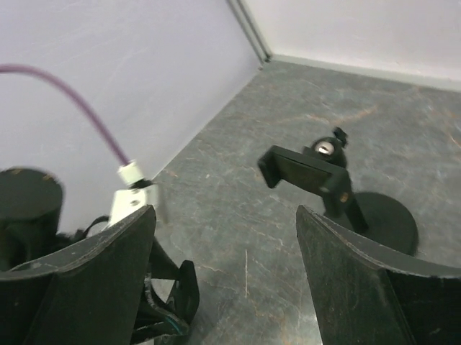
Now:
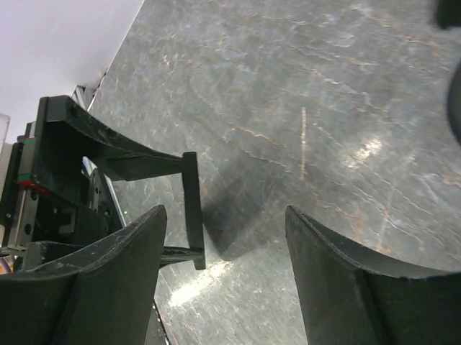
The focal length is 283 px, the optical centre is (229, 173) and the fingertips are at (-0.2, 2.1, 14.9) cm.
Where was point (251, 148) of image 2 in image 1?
[210, 279]
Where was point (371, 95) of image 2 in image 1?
[283, 240]
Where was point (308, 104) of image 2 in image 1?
[249, 247]
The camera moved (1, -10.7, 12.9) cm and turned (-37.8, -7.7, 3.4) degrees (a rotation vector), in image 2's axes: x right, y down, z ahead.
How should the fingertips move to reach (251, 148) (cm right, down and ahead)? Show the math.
Match in image 1: (210, 279)
Lens distortion: small
With the camera's turn undone = (210, 279) rotated by (37.8, 7.7, -3.4) degrees = (250, 85)
Shift in y = 85 - 148 = -63 px
Pixels from centre = 85 - 173 = -88 px
Depth = (focal length × move down - pixels from centre × move ahead) / shift = (283 × (-10.7) - (-88) × 12.9) / (-63) = (-3028.1 - (-1135.2)) / (-63) = -1892.9 / (-63) = 30.0 cm
Right of the camera = (x - centre x) × depth / focal length = (251 - 229) × 30.0 / 283 = 2.3 cm
Down from the camera = (y - centre y) × depth / focal length = (148 - 173) × 30.0 / 283 = -2.7 cm
From the fingertips = (right, down, depth) - fingertips = (2.3, -2.7, 30.0) - (-0.2, 2.1, 14.9) = (2.5, -4.8, 15.1) cm
Between the fingers? no
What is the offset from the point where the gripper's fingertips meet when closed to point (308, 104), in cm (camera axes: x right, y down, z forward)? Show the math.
Match in image 1: (249, 247)
Lens distortion: small
With the camera's turn undone = (249, 247) rotated by (37.8, 7.7, -3.4) degrees = (290, 49)
Shift in y = 49 - 104 = -55 px
Pixels from centre = 49 - 173 = -124 px
Depth = (focal length × move down - pixels from centre × move ahead) / shift = (283 × (-10.7) - (-124) × 12.9) / (-55) = (-3028.1 - (-1599.6)) / (-55) = -1428.5 / (-55) = 26.0 cm
Right of the camera = (x - centre x) × depth / focal length = (308 - 229) × 26.0 / 283 = 7.3 cm
Down from the camera = (y - centre y) × depth / focal length = (104 - 173) × 26.0 / 283 = -6.3 cm
From the fingertips = (right, down, depth) - fingertips = (7.3, -6.3, 26.0) - (-0.2, 2.1, 14.9) = (7.5, -8.4, 11.1) cm
Between the fingers? no
